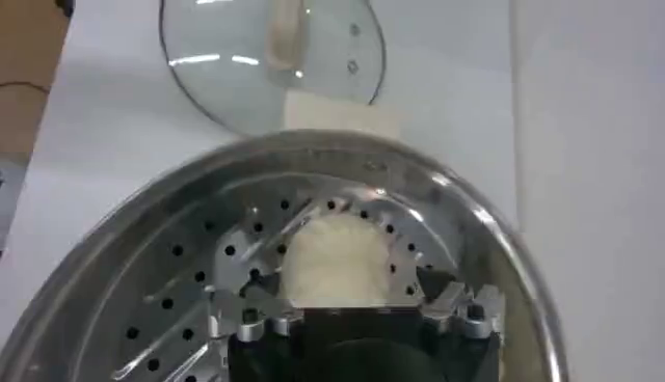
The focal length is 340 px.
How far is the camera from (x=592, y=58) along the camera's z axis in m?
0.471

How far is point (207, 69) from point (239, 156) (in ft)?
0.939

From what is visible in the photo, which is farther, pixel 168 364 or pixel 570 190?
pixel 570 190

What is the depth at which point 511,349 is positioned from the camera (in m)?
0.227

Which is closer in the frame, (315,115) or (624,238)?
(315,115)

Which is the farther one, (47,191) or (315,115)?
(47,191)

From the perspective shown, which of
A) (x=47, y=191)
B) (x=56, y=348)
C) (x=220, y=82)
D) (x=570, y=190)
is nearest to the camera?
(x=56, y=348)

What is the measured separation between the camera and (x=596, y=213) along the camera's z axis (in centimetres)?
46.1

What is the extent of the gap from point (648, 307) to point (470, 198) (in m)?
0.472

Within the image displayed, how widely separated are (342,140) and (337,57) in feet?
0.993

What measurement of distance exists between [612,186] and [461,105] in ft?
0.770

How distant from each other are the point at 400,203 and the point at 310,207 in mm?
68

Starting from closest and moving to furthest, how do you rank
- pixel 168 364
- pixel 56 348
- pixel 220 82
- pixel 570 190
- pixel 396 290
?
pixel 56 348, pixel 168 364, pixel 396 290, pixel 220 82, pixel 570 190

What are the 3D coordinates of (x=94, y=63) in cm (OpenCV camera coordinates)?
(-26.8, -14.7, 37.3)

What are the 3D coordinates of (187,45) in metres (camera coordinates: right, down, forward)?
(-0.177, -0.181, 0.404)

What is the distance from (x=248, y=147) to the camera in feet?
0.571

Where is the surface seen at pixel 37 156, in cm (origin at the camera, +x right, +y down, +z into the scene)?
(-30.3, -4.0, 34.1)

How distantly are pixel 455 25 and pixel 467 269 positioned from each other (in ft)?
1.432

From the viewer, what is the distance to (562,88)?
1.556 feet

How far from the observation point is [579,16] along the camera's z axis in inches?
19.15

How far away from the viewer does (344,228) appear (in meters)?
0.216

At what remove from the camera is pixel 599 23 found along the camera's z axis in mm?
474

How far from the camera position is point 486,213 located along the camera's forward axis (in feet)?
0.689
